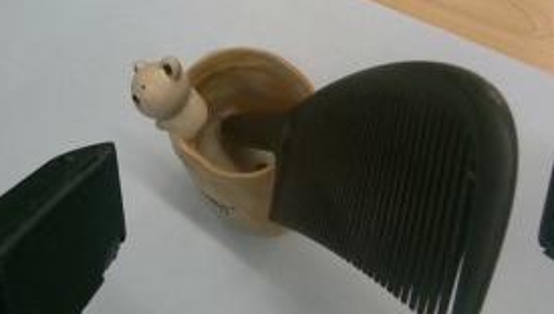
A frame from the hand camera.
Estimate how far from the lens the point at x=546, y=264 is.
8.7 inches.
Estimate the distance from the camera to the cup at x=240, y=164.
10.4 inches.
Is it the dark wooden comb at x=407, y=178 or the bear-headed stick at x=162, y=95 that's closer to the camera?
The dark wooden comb.
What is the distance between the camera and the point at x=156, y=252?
10.3 inches.
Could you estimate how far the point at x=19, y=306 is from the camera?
2.5 inches.
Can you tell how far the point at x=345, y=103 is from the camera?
5.0 inches.
